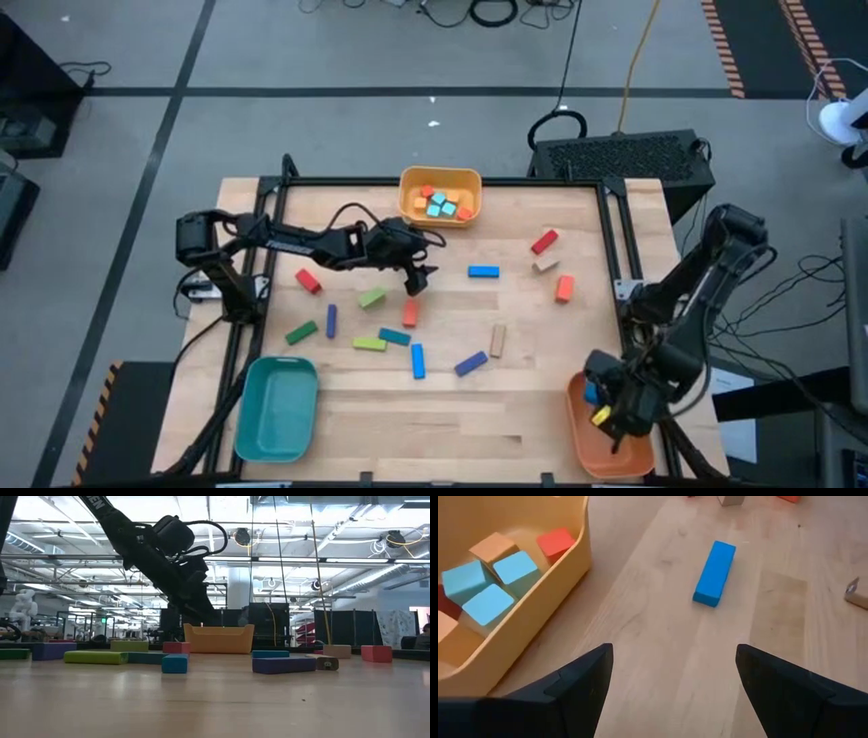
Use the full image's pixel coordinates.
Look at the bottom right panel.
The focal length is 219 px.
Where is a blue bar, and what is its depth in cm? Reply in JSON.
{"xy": [714, 573], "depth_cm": 21.5}
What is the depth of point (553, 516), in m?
0.220
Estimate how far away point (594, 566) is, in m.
0.234
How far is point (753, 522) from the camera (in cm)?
27.6
